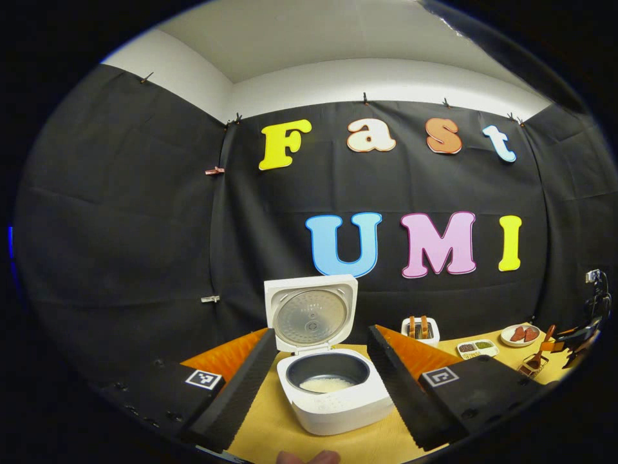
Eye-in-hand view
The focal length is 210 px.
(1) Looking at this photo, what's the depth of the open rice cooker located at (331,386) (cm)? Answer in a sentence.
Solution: From where the picture was taken, the open rice cooker located at (331,386) is about 40.7 centimetres away.
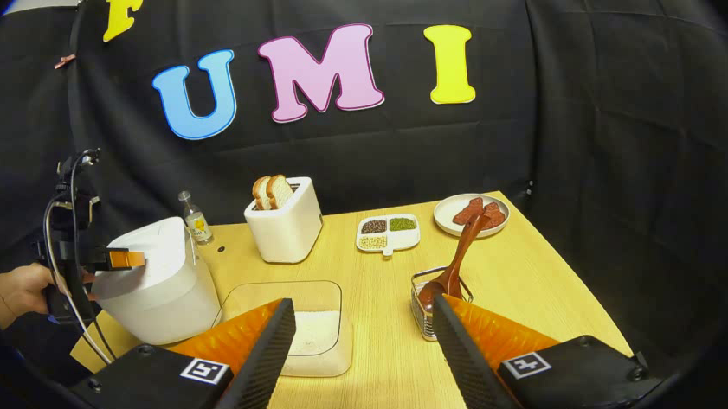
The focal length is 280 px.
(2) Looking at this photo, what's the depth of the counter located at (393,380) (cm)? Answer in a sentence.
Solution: From where the picture was taken, the counter located at (393,380) is about 33.6 centimetres away.
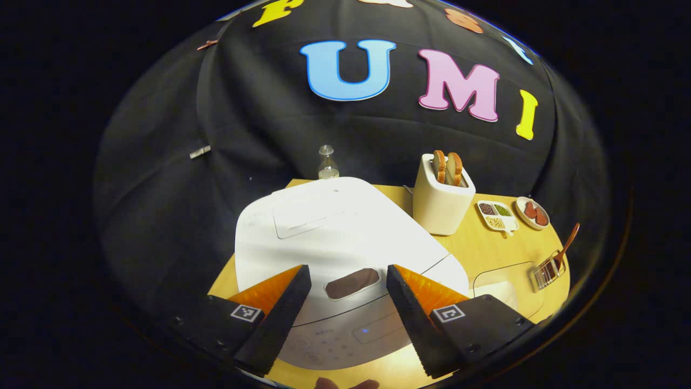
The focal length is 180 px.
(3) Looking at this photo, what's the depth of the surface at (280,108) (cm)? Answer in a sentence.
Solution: From where the picture was taken, the surface at (280,108) is about 53.8 centimetres away.
